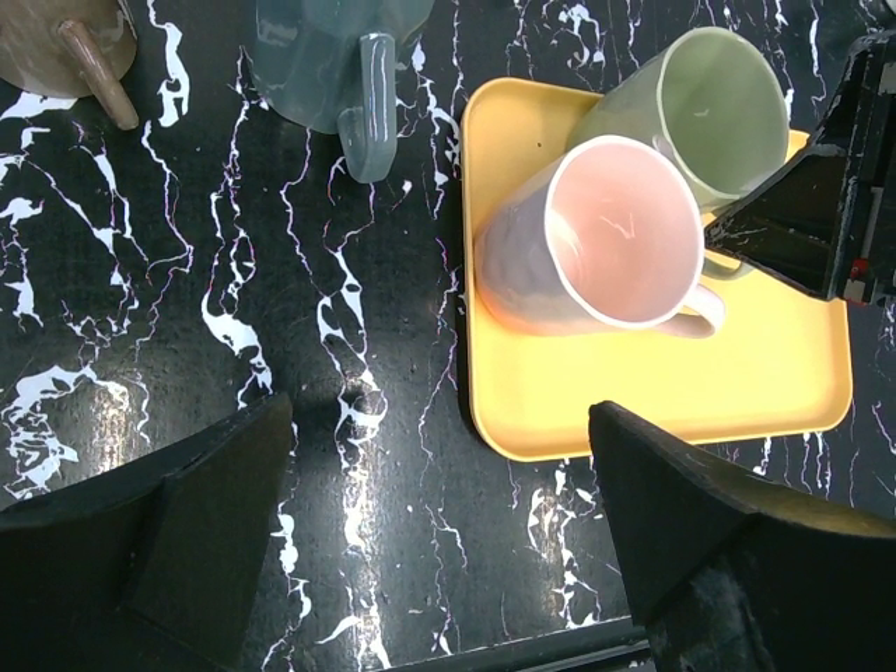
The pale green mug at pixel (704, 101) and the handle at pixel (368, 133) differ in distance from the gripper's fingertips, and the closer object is the handle.
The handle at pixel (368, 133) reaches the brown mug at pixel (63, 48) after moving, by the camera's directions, 118 millimeters to the left, 26 millimeters up and 22 millimeters back.
